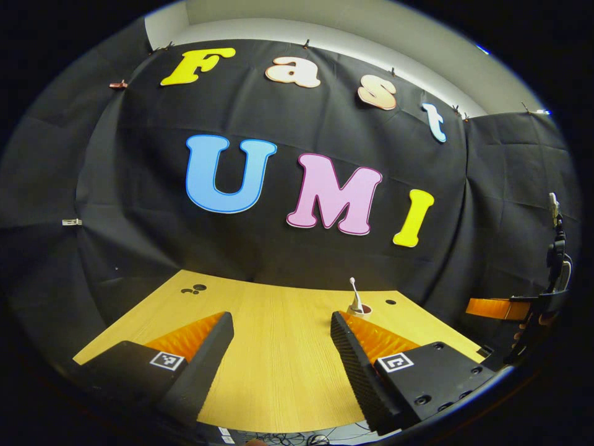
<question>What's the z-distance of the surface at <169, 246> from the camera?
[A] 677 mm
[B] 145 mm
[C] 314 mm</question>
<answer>A</answer>
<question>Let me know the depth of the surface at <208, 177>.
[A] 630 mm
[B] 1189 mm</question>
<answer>A</answer>
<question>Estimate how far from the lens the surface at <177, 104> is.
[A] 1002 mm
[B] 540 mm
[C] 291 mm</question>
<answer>B</answer>
